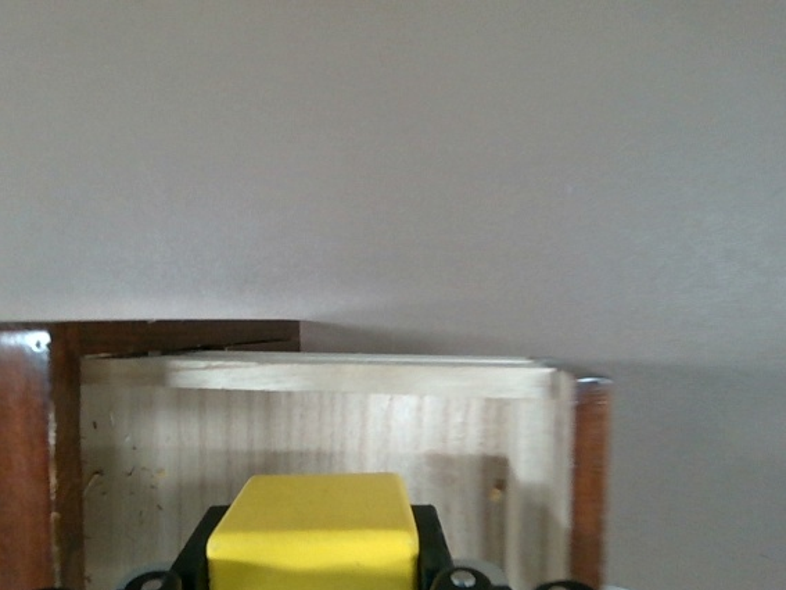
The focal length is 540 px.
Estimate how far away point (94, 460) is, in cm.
17.4
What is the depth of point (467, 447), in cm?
20.5
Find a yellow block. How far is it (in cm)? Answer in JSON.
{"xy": [312, 569], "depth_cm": 12.5}
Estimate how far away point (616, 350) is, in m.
0.310
